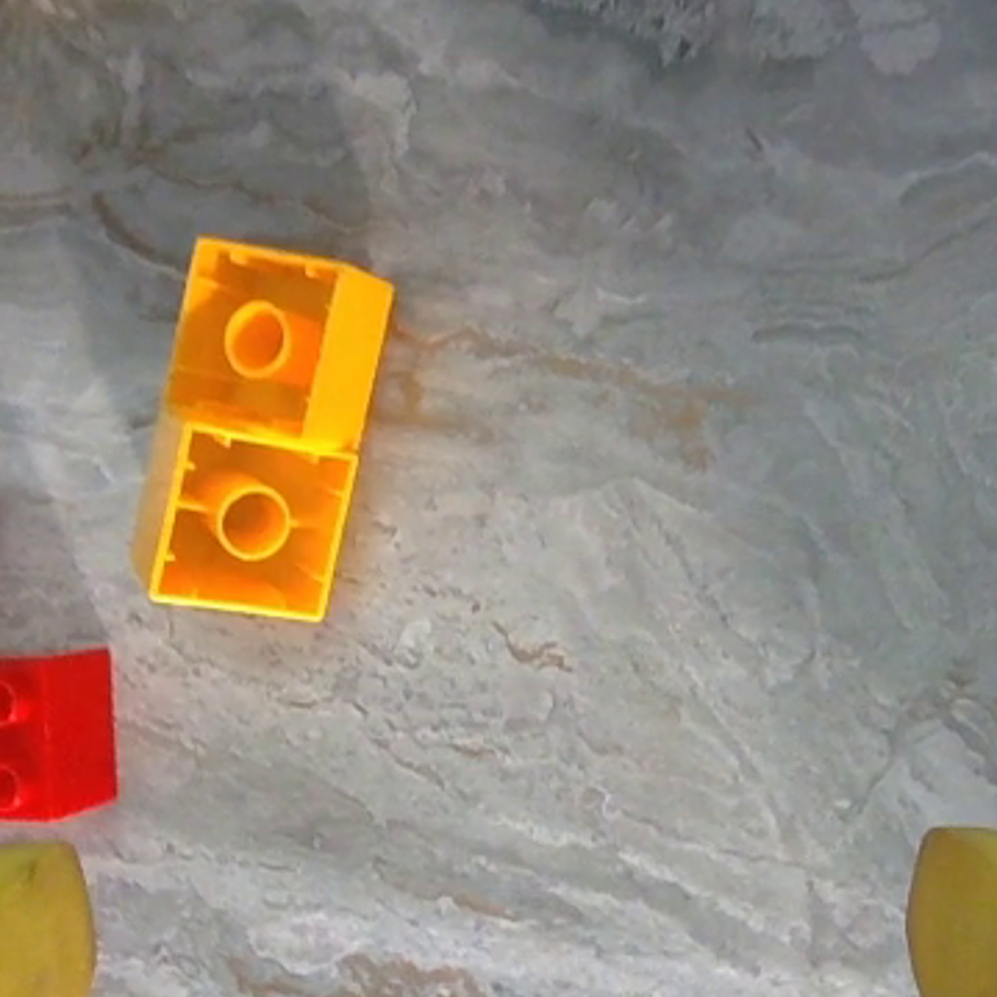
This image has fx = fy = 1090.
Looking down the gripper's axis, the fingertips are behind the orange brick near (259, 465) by one hundred eight millimetres.
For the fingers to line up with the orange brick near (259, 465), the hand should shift forty-two millimetres left.
